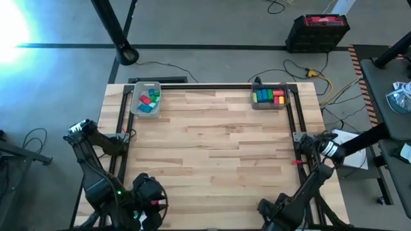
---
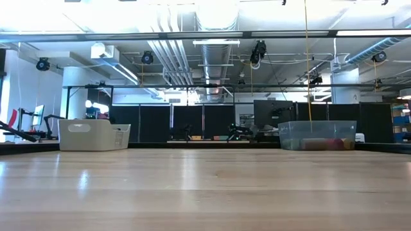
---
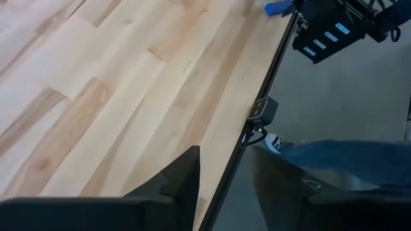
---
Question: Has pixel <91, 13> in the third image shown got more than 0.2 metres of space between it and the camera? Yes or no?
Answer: yes

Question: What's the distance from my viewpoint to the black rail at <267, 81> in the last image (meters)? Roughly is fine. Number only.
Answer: 0.45

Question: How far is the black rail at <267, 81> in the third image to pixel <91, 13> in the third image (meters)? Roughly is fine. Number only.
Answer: 0.36

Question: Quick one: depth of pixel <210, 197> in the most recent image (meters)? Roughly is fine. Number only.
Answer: 0.36

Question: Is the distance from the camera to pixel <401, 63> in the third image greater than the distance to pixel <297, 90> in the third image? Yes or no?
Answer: yes

